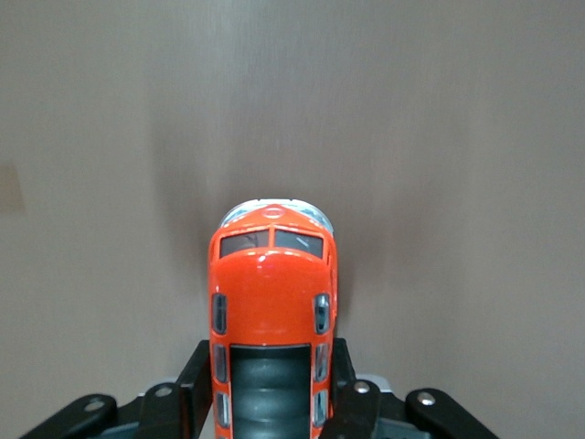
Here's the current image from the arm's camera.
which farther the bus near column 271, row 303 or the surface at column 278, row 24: the surface at column 278, row 24
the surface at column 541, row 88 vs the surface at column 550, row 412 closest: the surface at column 541, row 88
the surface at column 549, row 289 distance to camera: 6.7 inches
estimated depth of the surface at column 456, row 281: 6.6 inches
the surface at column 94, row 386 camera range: 6.9 inches
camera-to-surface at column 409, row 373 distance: 7.0 inches
